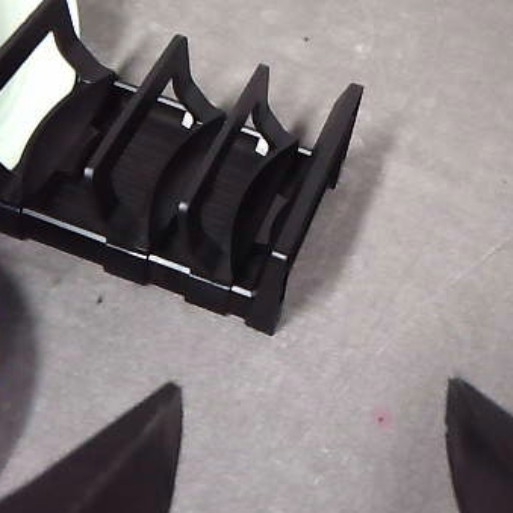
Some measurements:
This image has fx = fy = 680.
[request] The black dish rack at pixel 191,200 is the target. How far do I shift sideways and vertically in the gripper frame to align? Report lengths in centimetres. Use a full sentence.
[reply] The sideways and vertical offset from the gripper's axis to the black dish rack at pixel 191,200 is 5.6 centimetres left and 2.3 centimetres down.
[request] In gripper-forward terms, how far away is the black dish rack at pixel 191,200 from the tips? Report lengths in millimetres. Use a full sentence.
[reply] The remaining forward travel before the fingers are even with the black dish rack at pixel 191,200 is 191 millimetres.
